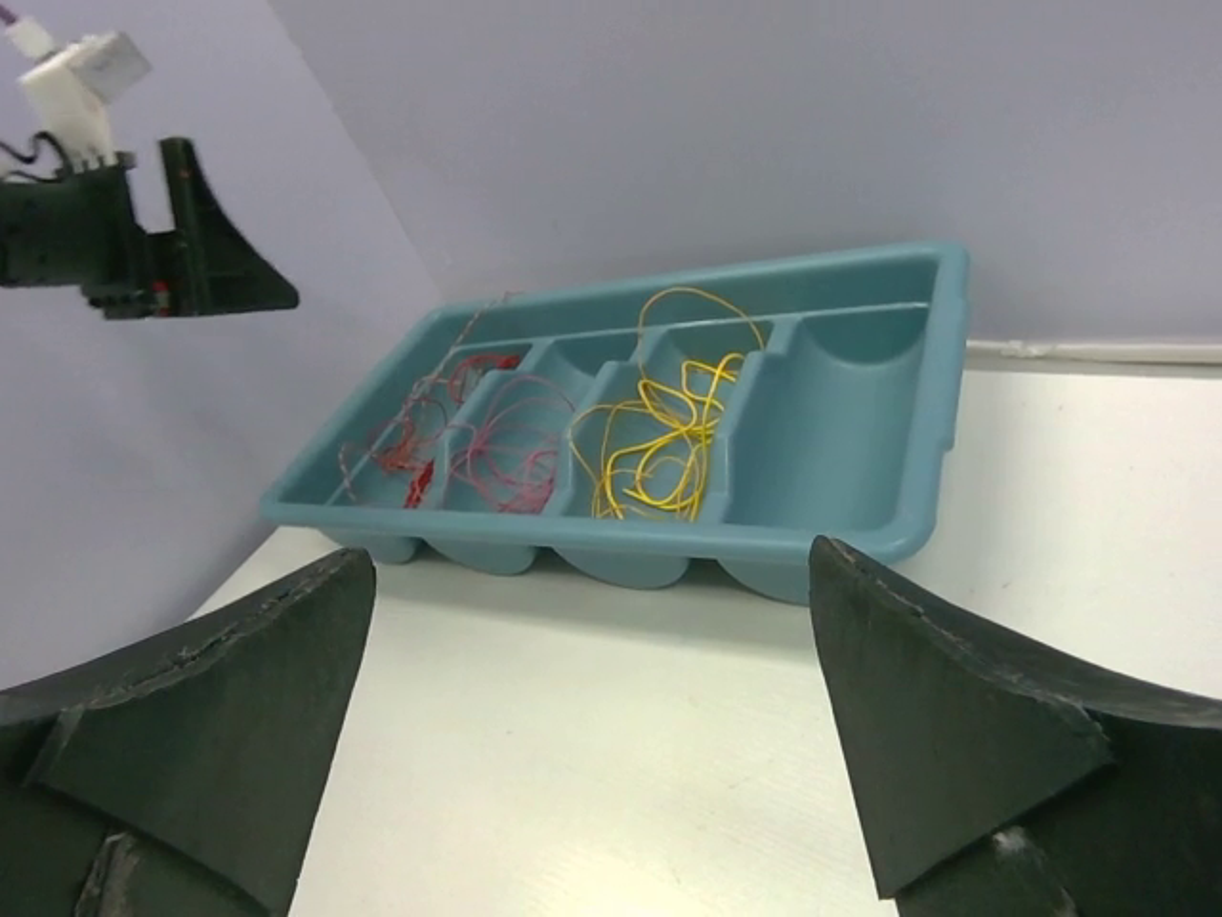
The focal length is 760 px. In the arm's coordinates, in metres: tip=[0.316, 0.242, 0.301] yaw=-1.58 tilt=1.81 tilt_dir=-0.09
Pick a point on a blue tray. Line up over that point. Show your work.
Blue tray: pixel (833, 438)
Spot straight below the gripper: below the picture
Gap right in the picture ≈ 0.082 m
Gap up in the picture ≈ 0.343 m
Picture right, in the arm's axes = (cos(yaw), sin(yaw)) = (cos(-1.58), sin(-1.58)) = (-0.009, -1.000)
Picture up, in the arm's axes = (-sin(yaw), cos(yaw)) = (1.000, -0.009)
Move = gap right * picture right + gap up * picture up = 0.082 * (-0.009, -1.000) + 0.343 * (1.000, -0.009) = (0.342, -0.085) m
Target = tip + move = (0.316, 0.242) + (0.342, -0.085) = (0.658, 0.157) m
Distance to move = sqrt(0.342^2 + (-0.085)^2) = 0.352 m
Lined up before moving (within 0.02 m)? 0.352 >= 0.02, so no
